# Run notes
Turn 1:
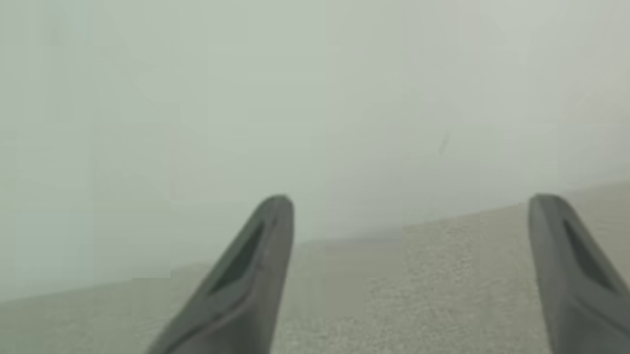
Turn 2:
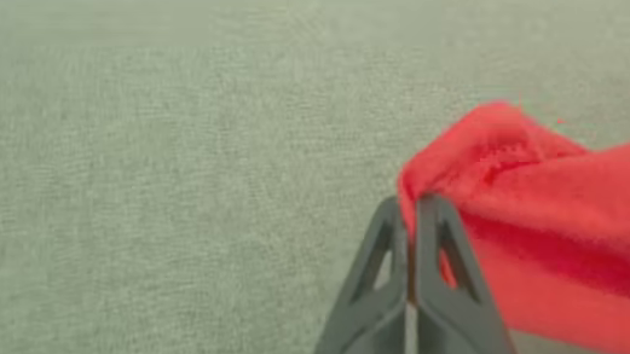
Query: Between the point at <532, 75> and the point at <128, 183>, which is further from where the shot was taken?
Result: The more distant is the point at <532, 75>.
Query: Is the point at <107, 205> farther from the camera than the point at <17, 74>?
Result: Nope
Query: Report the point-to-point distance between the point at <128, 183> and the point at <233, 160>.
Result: About 0.038 metres.
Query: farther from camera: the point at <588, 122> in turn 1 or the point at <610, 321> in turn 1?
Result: The point at <588, 122> in turn 1 is deeper.
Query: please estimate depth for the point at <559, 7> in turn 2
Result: Depth: 0.347 metres.
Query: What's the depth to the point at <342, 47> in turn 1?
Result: It's about 0.471 metres away.
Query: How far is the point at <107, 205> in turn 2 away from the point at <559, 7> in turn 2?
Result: Straight line: 0.285 metres.
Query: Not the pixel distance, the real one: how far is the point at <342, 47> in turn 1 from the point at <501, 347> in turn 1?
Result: Around 0.306 metres, point to point.
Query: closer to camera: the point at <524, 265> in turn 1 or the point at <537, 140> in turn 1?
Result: The point at <524, 265> in turn 1, it seems.
